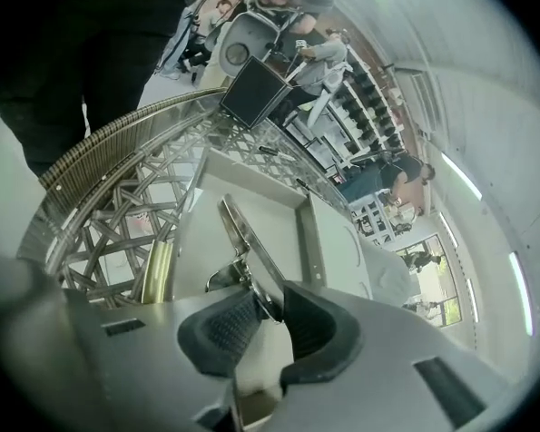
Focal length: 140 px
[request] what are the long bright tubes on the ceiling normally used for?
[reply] lighting the room
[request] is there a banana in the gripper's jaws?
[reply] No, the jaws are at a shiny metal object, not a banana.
[request] Is the spot at pixel x=195, y=155 farther from the camera than the spot at pixel x=206, y=188? Answer yes or no.
[reply] yes
[request] What distance is the spot at pixel x=226, y=204 from the camera at? Round it. Tell me briefly.
[reply] About 14 cm.
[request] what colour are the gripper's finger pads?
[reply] black
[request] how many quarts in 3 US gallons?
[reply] 12 quarts
[request] What depth would a depth sensor at the camera report for the spot at pixel x=218, y=92? Round it. Tell me briefly.
[reply] Close to 25 cm.
[request] Depth of the grey container at x=274, y=216 from the viewer? Round it. Tell me briefly.
[reply] 19 cm from the camera.
